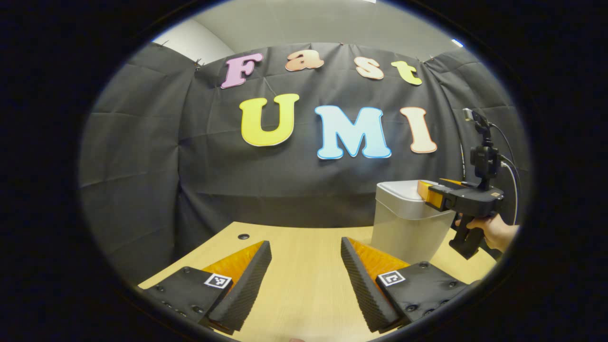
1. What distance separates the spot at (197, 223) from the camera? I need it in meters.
0.849 meters.
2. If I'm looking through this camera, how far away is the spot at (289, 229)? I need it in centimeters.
78.1 centimeters.
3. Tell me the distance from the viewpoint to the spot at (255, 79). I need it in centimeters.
76.9 centimeters.
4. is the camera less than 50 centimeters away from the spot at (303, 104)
No.
